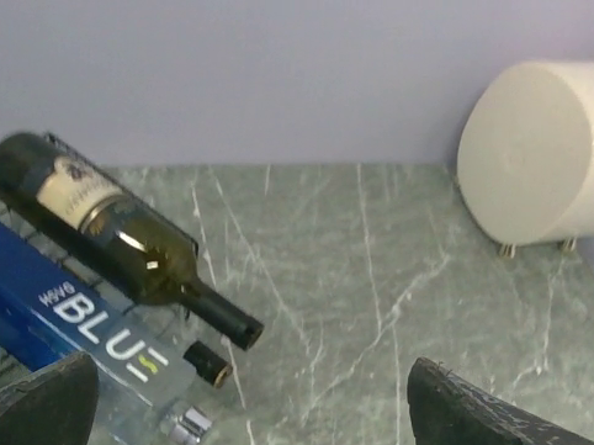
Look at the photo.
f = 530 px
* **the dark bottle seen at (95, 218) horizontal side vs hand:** left
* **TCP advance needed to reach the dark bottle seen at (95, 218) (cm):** 25.6
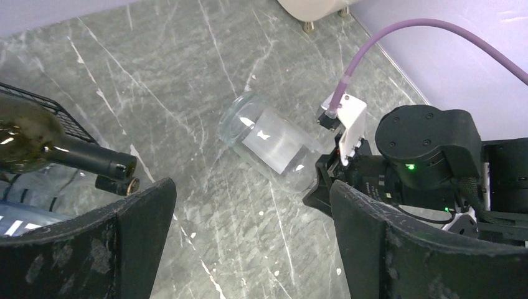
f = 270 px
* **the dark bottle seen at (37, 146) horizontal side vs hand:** left
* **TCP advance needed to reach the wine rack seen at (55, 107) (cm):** 13.9
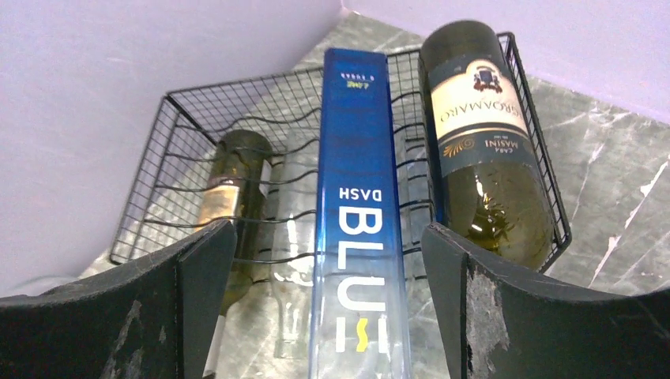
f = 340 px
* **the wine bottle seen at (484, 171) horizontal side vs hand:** right
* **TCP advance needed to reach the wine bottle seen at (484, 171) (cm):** 7.0
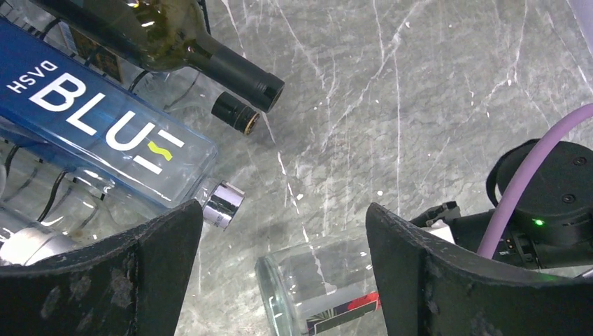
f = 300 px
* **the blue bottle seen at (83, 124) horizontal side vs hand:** left
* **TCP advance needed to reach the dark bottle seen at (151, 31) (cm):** 13.6
